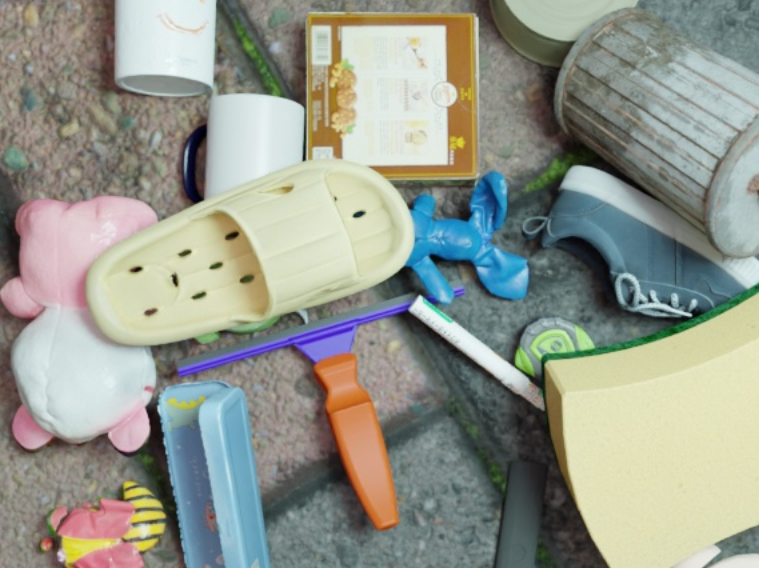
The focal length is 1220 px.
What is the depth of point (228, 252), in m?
0.902
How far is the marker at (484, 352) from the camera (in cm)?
103.9
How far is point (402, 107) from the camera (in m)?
1.022
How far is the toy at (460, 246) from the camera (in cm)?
102.3
